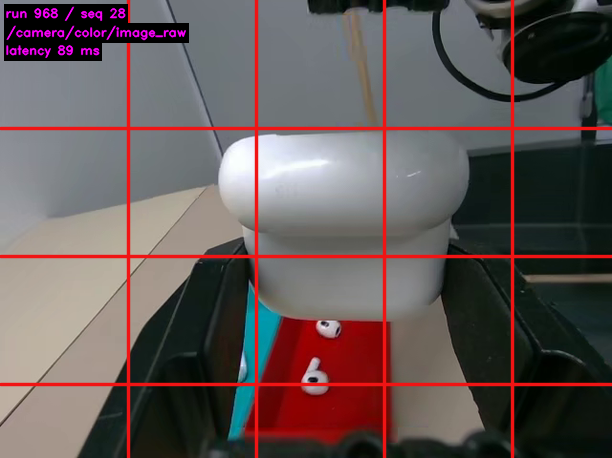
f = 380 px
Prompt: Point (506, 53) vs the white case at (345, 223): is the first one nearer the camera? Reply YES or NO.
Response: NO.

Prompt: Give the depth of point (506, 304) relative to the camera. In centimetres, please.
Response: It's roughly 6.8 cm from the lens.

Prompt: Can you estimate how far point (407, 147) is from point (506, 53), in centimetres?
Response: My estimate is 20.8 cm.

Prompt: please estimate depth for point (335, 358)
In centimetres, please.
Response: Its depth is about 26.4 cm.

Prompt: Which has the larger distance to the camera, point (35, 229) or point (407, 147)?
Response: That's point (35, 229).

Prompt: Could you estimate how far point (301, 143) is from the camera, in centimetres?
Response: 7.8 cm, roughly.

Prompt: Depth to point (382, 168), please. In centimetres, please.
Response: I'd estimate 7.2 cm.

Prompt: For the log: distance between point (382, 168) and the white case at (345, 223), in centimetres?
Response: I get 1.3 cm.

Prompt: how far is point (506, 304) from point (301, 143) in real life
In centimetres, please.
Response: Approximately 5.0 cm.

